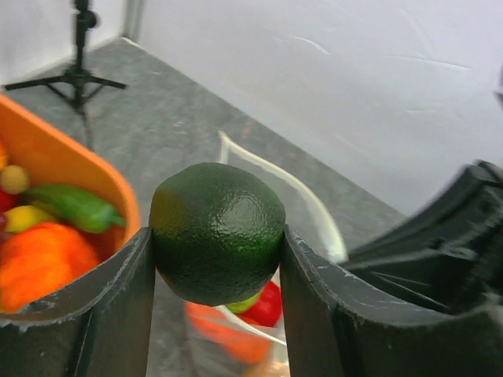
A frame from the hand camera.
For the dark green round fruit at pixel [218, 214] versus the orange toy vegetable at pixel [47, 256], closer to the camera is the dark green round fruit.
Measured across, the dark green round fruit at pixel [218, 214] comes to 4.8 cm.
